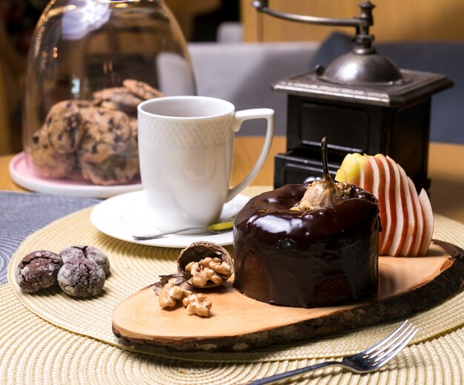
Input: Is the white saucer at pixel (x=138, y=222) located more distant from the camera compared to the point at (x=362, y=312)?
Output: yes
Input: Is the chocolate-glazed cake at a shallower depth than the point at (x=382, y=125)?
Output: yes
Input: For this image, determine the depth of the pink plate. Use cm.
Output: approximately 114.0 cm
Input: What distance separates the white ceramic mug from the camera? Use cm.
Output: approximately 96.1 cm
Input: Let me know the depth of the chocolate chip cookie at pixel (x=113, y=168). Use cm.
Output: approximately 113.8 cm
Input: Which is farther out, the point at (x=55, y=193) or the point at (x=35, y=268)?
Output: the point at (x=55, y=193)
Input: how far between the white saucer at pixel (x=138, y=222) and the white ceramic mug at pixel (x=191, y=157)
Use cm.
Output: approximately 8.8 cm
